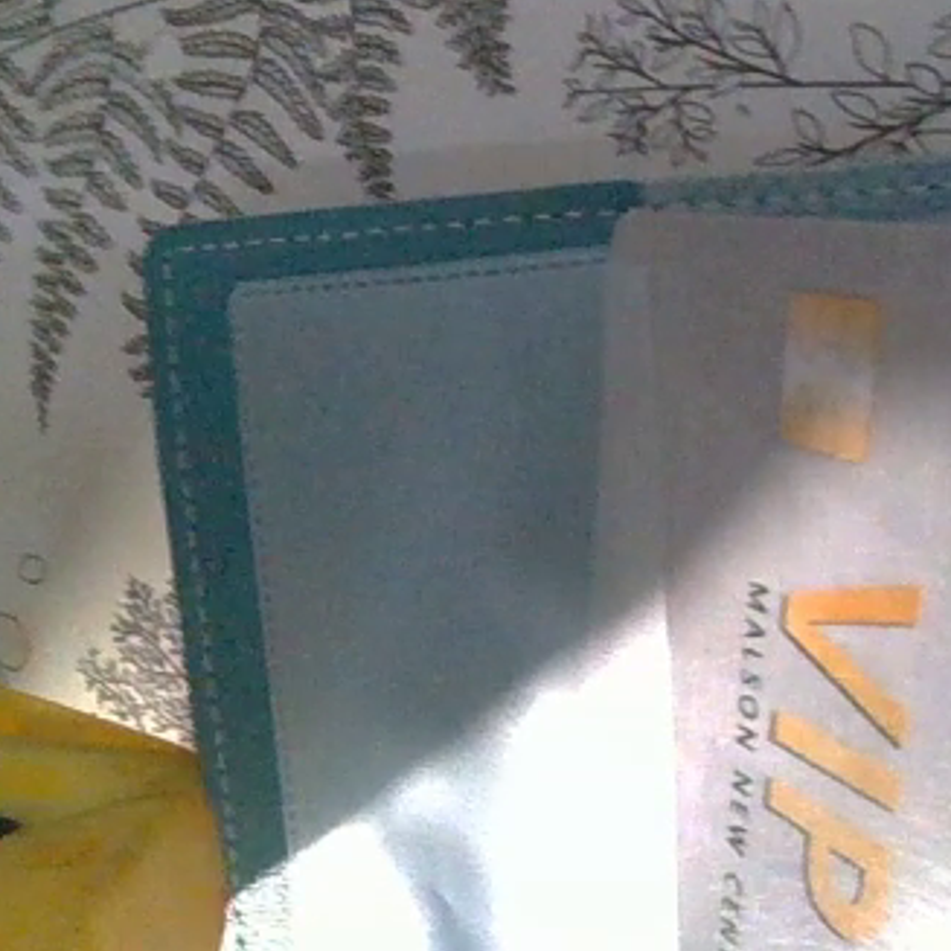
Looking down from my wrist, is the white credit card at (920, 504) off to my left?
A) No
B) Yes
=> A
